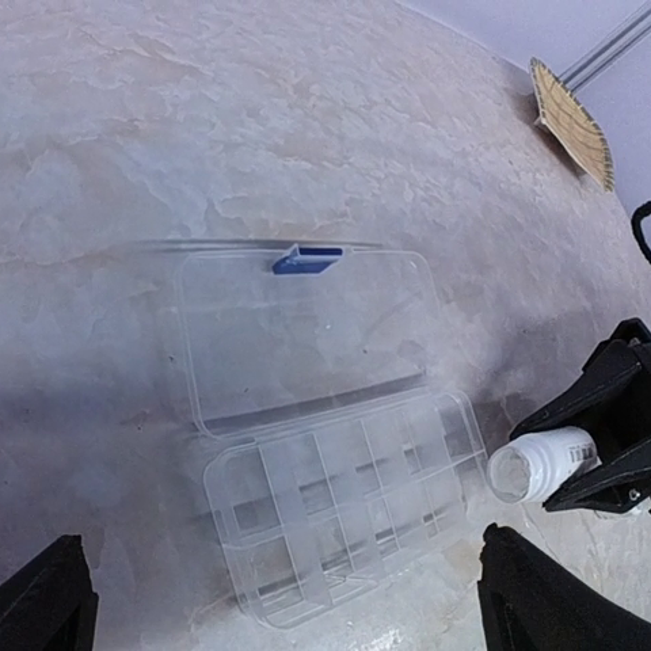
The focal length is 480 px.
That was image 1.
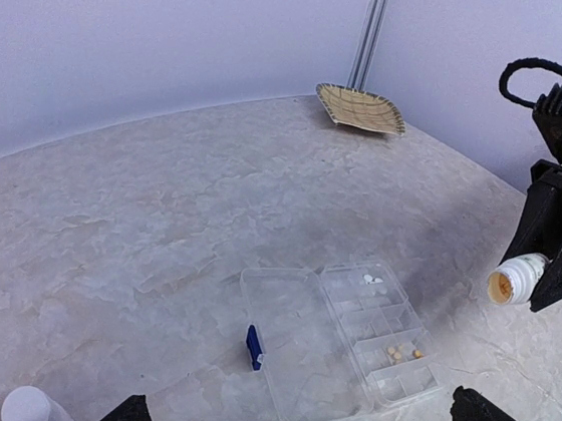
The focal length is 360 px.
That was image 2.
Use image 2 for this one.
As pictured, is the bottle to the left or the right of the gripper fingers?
Right

